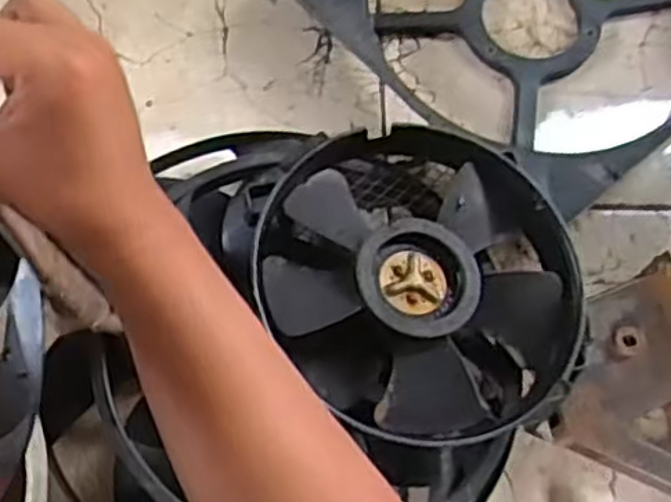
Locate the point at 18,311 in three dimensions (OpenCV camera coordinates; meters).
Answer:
(-0.216, 0.042, 0.538)

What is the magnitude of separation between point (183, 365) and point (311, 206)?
0.378 metres

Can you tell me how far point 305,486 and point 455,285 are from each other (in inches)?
15.59

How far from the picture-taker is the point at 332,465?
0.413m

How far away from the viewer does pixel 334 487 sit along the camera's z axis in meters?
0.405

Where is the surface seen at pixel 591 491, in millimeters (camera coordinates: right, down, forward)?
(235, 228, 810)

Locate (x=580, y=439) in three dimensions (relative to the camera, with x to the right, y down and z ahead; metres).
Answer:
(0.219, 0.174, 0.791)

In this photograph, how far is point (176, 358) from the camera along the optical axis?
396mm

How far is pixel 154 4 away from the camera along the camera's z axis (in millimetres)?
959

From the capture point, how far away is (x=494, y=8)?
994mm

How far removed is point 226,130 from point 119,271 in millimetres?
532

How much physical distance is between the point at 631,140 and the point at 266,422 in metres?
0.641

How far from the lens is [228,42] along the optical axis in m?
0.955

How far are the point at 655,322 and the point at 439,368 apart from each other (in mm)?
217

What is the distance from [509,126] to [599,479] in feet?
1.250

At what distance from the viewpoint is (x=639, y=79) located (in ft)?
3.255

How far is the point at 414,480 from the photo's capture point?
752 mm

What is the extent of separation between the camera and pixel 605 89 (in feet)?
3.281
